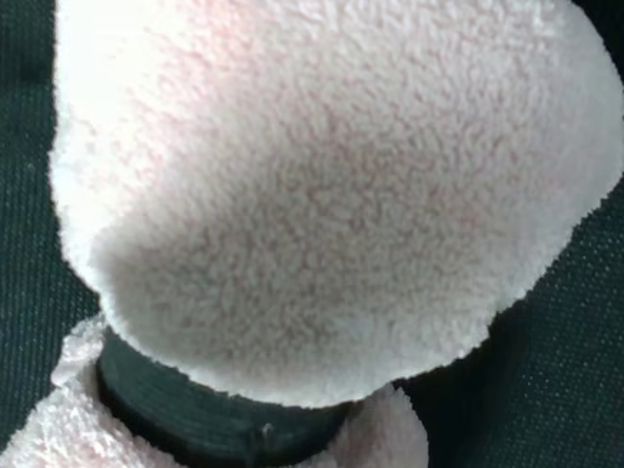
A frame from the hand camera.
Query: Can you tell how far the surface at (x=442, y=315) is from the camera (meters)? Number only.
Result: 0.143
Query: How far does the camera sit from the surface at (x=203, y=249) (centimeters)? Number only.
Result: 12.9
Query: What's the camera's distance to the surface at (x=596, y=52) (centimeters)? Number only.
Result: 14.4
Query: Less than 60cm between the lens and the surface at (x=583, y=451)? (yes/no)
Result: Yes.
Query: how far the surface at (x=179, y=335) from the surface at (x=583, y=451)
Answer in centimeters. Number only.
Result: 13.7
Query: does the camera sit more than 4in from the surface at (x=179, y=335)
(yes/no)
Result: Yes.
